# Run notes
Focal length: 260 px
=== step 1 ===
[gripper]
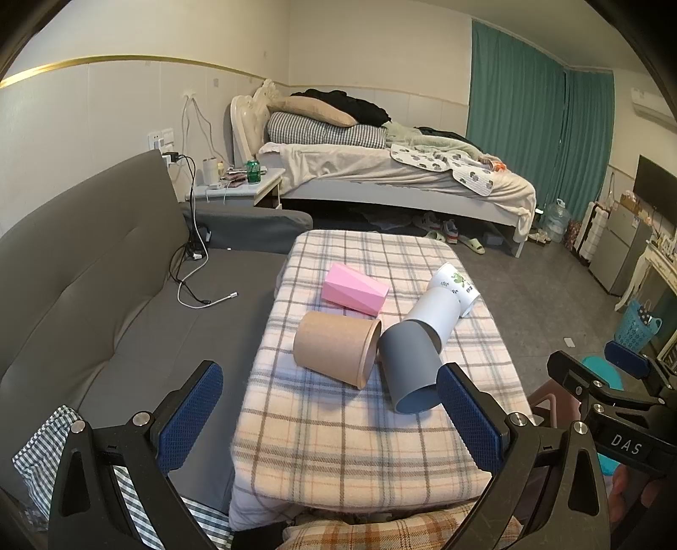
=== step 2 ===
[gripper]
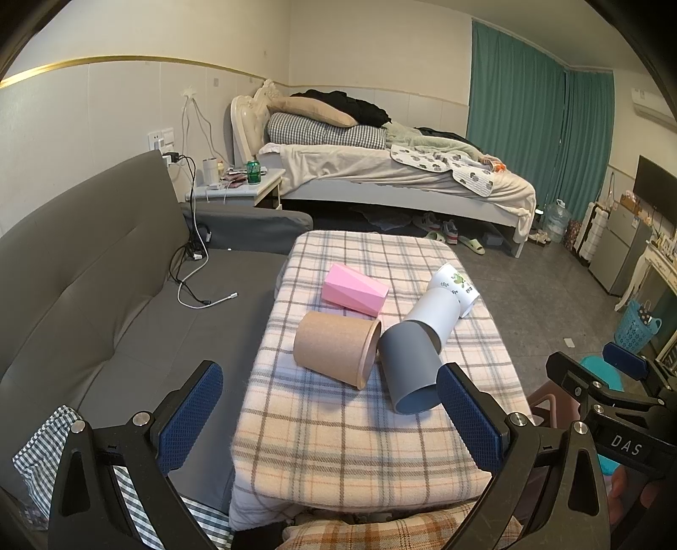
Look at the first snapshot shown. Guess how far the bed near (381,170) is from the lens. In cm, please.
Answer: 146.9cm
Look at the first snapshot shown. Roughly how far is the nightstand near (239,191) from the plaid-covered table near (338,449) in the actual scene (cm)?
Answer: 111.9cm
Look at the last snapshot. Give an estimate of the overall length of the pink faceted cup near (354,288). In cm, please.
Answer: 10.0cm
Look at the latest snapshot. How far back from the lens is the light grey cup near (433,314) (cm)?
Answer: 33.1cm
